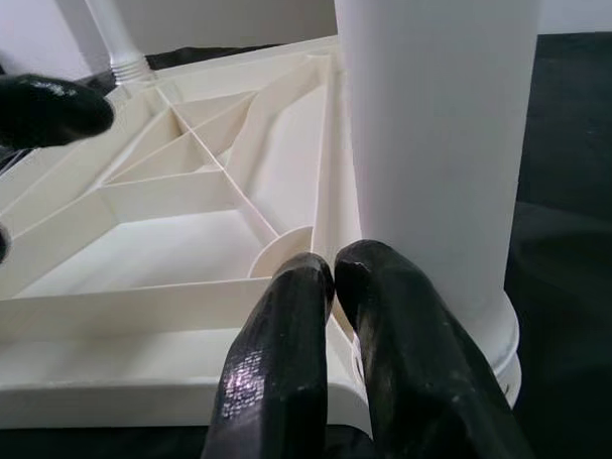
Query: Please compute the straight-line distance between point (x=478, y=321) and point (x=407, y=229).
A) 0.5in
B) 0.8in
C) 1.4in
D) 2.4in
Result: C)
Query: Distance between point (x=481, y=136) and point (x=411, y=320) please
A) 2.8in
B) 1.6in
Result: B)
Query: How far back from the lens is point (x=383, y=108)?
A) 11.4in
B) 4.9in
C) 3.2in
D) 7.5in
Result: C)
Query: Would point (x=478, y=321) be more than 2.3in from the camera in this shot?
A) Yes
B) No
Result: A)
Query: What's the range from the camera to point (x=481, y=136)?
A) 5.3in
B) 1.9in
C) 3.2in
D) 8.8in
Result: C)
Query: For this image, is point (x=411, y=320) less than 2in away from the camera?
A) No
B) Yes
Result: A)
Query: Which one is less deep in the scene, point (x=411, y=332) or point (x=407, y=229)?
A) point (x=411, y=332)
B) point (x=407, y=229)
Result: A)
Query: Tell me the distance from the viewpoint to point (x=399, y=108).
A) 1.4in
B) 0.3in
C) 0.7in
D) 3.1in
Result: D)
